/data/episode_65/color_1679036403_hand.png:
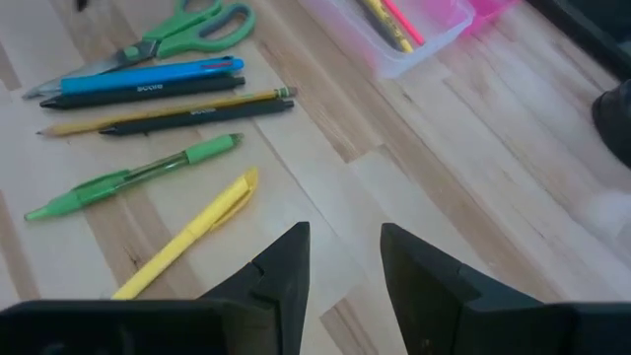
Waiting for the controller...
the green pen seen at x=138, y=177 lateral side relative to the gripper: Left
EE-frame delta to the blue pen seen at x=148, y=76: Left by 14cm, up by 4cm and forward by 16cm
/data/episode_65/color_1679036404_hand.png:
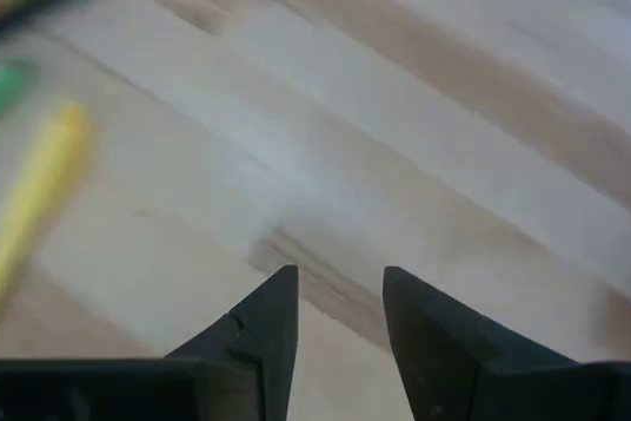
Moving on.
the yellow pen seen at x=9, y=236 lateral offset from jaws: Left by 14cm
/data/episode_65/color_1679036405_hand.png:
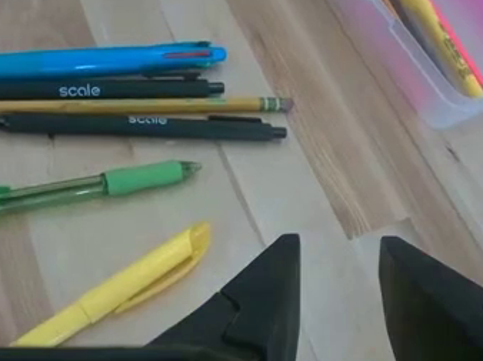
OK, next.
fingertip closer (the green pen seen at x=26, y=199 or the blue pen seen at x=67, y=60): The green pen
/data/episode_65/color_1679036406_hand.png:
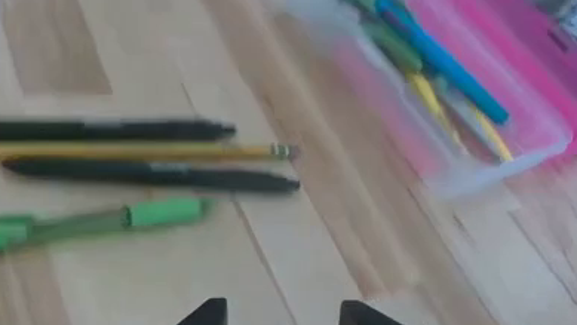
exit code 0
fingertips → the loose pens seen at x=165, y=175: 14cm
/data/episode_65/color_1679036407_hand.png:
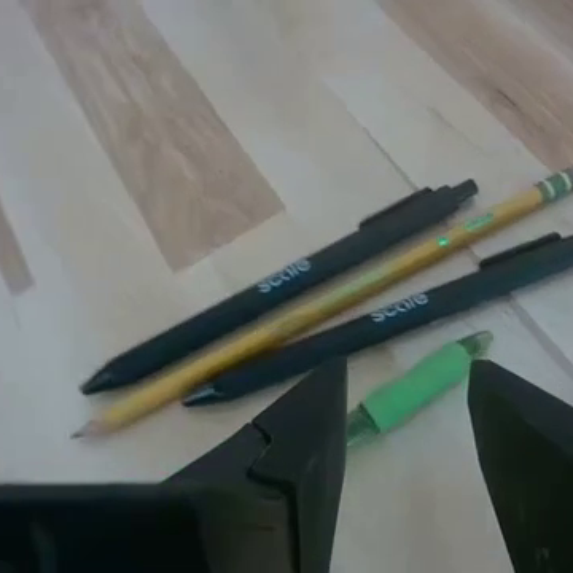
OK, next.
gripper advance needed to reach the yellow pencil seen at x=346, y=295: 6cm
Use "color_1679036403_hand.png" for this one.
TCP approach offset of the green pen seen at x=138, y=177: 11cm
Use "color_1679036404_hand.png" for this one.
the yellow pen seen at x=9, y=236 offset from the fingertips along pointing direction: 5cm
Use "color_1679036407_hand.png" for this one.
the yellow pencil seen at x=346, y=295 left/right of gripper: Left
